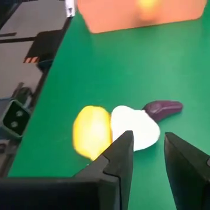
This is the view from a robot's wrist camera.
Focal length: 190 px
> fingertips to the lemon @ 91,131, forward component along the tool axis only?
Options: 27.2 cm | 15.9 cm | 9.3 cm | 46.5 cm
9.3 cm
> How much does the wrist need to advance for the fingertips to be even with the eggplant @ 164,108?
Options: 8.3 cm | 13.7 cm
13.7 cm
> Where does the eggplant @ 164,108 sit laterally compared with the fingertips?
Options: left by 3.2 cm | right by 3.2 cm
right by 3.2 cm
